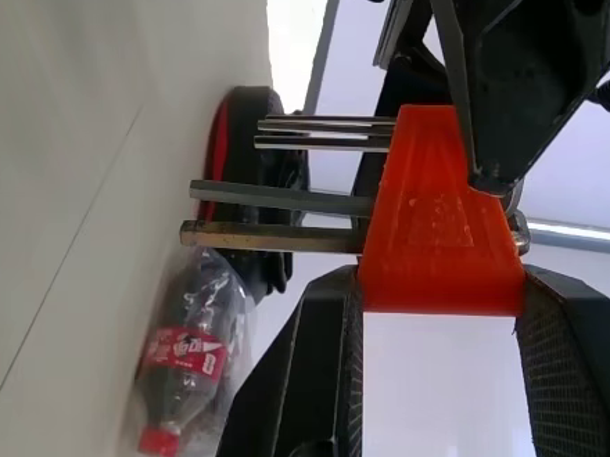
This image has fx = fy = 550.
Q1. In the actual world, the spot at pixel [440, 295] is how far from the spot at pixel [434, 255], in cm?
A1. The distance is about 0.7 cm.

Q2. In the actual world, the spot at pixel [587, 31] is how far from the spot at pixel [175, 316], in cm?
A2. The distance is about 40.4 cm.

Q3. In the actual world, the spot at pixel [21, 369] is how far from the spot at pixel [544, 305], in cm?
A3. The distance is about 25.6 cm.

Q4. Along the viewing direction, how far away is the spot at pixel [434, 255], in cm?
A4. 9.2 cm.

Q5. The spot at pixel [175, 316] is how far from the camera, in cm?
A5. The camera is 43.6 cm from the spot at pixel [175, 316].

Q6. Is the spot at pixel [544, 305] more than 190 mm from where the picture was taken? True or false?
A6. False

